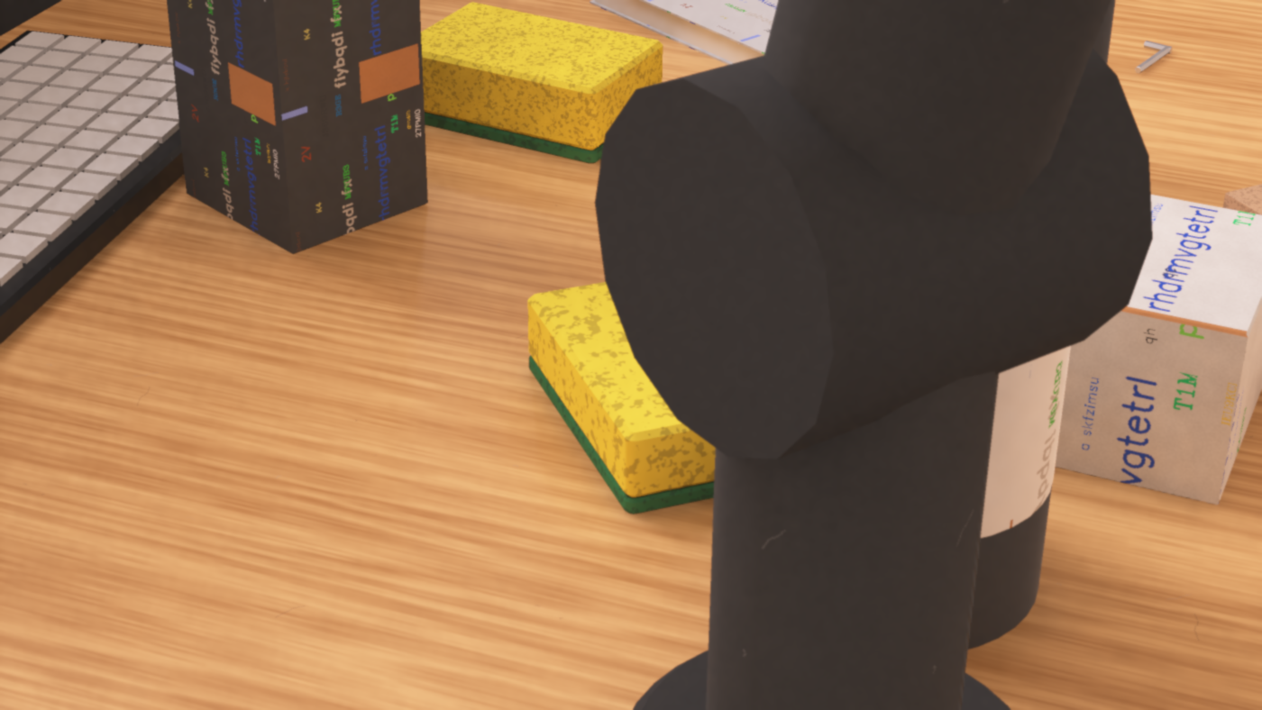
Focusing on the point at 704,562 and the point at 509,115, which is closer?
the point at 704,562

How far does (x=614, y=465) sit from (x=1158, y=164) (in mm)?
352

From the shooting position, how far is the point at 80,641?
0.63 metres

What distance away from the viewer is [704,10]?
104.0 cm

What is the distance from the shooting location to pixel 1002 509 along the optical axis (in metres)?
0.61

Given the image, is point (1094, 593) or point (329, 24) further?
point (329, 24)

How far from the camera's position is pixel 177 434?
0.73m

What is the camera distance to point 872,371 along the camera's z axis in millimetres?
423

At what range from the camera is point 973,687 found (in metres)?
0.56

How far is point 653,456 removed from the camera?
0.68 m

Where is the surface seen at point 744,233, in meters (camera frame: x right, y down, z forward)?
(0.022, -0.024, 0.424)

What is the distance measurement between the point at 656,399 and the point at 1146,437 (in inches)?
6.29

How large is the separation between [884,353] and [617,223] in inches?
2.90

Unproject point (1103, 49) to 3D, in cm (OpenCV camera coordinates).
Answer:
(12.3, -8.0, 55.6)

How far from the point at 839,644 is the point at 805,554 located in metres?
0.03

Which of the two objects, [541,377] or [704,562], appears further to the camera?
[541,377]

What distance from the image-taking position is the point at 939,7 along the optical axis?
38.9 cm
